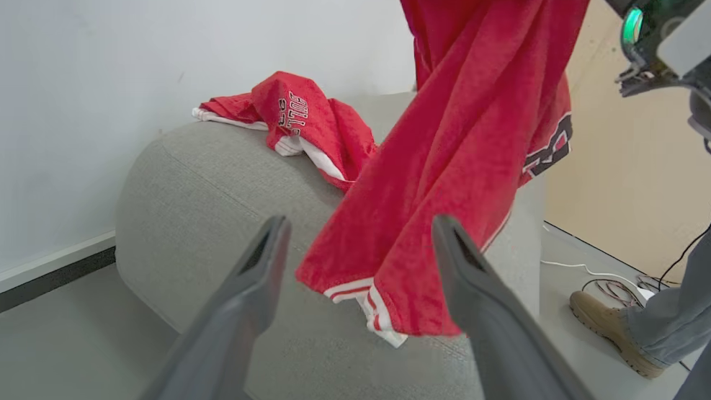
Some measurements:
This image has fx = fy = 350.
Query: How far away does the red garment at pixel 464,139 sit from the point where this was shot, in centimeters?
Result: Roughly 22.0 centimeters.
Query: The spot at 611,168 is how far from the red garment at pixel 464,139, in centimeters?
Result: It's about 153.5 centimeters.
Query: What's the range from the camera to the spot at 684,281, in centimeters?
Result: Close to 75.7 centimeters.
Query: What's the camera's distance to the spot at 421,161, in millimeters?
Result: Depth: 238 millimeters.
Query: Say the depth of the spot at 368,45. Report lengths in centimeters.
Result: 109.4 centimeters from the camera.
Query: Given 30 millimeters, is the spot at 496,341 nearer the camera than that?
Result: No
